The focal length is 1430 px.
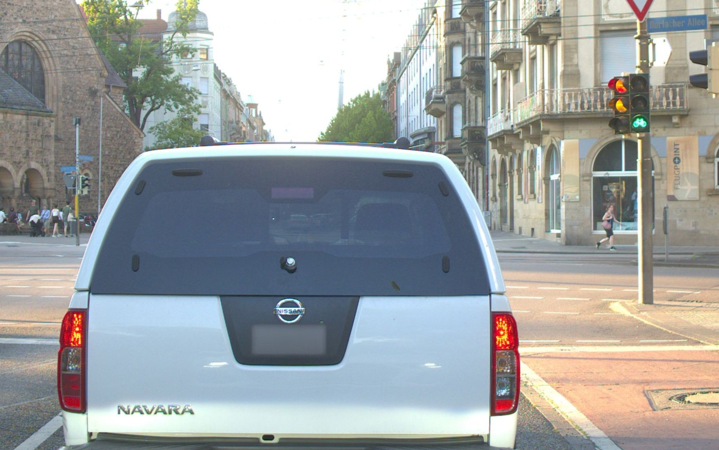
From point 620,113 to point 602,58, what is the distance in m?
2.22

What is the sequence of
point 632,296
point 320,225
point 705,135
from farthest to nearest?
point 705,135
point 632,296
point 320,225

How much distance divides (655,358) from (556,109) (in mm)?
43420

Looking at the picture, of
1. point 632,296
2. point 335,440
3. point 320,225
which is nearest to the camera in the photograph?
point 335,440

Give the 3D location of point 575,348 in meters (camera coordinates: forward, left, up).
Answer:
(14.43, -2.18, -1.24)

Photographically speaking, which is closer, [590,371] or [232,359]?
[232,359]

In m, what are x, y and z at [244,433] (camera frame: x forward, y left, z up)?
(5.26, 0.42, -0.76)

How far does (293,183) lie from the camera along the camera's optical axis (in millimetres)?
5449

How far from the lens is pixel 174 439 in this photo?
5.30 meters

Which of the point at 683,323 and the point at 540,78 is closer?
the point at 683,323

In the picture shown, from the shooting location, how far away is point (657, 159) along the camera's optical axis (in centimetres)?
6173

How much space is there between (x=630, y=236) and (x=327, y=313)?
152 ft

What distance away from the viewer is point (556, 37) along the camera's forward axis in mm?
54969

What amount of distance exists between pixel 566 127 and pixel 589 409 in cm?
4149

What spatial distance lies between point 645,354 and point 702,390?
2.59 metres

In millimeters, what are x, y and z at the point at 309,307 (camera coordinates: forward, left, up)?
(5301, 186, -306)

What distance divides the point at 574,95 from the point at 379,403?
4670 cm

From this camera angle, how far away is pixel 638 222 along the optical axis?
5087cm

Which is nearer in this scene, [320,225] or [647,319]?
[320,225]

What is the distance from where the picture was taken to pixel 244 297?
5.30 m

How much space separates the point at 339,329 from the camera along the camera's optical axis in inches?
206

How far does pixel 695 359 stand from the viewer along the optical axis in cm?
1308

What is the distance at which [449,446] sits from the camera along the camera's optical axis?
529 centimetres
